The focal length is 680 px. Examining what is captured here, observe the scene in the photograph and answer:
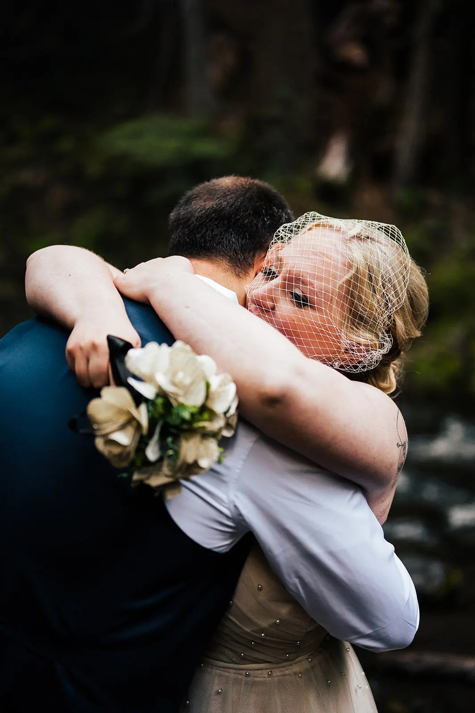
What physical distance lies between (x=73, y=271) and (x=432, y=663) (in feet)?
14.5

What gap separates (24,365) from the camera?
5.24ft

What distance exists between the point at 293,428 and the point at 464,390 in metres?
8.36

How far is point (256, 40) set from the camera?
15.0 meters

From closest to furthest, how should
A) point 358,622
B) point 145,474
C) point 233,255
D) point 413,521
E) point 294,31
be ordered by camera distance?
point 145,474, point 358,622, point 233,255, point 413,521, point 294,31

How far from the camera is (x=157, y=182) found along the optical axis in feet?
39.9

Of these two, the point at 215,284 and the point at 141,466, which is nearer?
the point at 141,466

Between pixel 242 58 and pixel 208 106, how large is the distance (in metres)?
2.55

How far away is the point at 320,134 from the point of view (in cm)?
1313

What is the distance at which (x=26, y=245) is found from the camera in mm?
12570

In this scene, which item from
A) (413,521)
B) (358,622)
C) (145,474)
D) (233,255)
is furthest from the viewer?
(413,521)

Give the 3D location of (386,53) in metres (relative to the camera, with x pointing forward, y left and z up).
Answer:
(12.53, -2.76, 5.63)

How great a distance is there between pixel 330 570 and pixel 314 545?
75mm

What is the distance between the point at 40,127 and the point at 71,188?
1.95m

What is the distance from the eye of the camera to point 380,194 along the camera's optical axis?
12.7 meters

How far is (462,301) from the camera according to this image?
1043 centimetres

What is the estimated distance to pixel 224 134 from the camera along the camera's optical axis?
12.9m

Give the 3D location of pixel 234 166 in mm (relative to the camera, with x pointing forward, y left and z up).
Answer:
(12055, 48, 3387)

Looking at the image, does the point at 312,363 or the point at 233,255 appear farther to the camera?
the point at 233,255

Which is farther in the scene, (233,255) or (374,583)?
(233,255)

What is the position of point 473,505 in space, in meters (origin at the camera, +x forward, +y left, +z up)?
(7.66, -2.68, -1.69)

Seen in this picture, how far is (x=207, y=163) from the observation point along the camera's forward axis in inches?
462

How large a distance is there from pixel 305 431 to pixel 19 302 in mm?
10162
